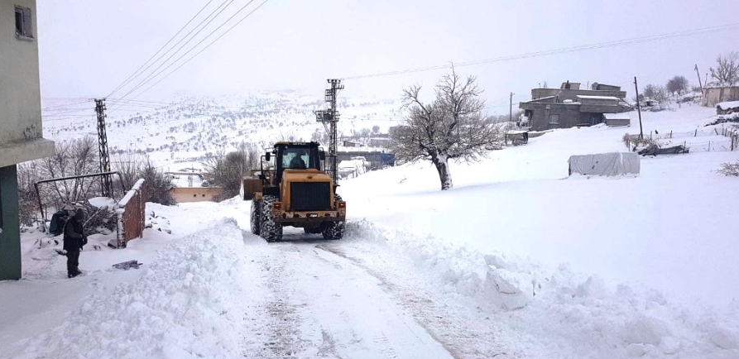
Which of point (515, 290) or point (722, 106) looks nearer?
point (515, 290)

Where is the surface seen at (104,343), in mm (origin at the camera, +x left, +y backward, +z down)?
(2895, -5654, 1796)

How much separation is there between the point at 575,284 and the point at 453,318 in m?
1.83

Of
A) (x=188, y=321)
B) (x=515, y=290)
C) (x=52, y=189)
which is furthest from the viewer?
(x=52, y=189)

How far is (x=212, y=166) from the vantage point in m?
70.6

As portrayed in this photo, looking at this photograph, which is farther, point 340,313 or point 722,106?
point 722,106

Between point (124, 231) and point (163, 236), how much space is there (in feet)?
11.5

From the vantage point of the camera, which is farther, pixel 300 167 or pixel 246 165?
pixel 246 165

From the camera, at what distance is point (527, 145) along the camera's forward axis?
61582 millimetres

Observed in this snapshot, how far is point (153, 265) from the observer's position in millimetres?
11174

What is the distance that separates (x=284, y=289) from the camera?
9323 mm

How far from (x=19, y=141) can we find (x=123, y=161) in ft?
143

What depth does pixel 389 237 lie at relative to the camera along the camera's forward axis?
48.3ft

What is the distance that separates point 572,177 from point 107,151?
2874 cm

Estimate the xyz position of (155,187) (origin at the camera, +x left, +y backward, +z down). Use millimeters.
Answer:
(20017, -48299, 731)

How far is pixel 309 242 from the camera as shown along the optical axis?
16081mm

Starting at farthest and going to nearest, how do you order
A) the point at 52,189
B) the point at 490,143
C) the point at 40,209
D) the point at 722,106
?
1. the point at 722,106
2. the point at 490,143
3. the point at 52,189
4. the point at 40,209

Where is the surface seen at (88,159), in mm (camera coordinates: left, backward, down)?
(21359, -39273, -1542)

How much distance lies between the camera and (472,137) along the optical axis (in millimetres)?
33985

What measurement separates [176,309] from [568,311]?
5.11 meters

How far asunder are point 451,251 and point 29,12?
10.3m

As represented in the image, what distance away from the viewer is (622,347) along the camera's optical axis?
5660 mm

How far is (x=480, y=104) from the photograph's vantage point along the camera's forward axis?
3489 cm
